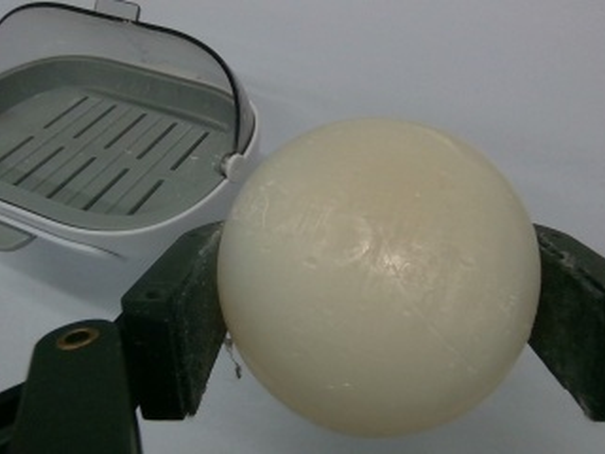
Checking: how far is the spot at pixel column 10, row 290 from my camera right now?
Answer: Roughly 19.5 cm.
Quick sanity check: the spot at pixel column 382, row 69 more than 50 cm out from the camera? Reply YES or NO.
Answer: NO.
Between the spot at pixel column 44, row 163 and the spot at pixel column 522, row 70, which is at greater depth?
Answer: The spot at pixel column 522, row 70.
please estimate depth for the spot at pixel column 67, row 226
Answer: Roughly 14.7 cm.
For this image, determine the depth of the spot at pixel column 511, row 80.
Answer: Roughly 19.9 cm.
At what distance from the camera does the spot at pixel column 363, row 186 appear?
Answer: Roughly 6.8 cm.
